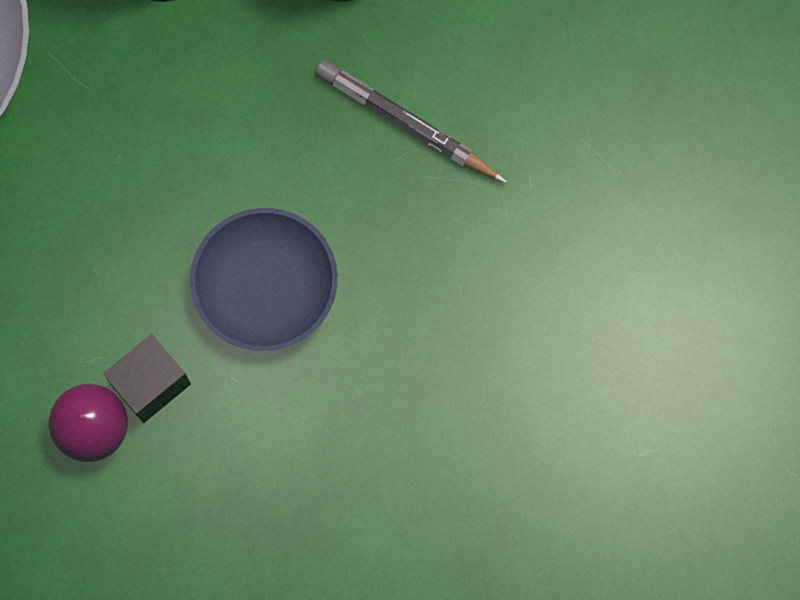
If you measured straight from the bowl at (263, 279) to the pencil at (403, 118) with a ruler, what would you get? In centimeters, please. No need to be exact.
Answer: 12
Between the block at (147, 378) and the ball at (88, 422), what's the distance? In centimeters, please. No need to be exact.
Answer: 4
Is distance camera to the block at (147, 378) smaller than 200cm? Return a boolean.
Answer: true
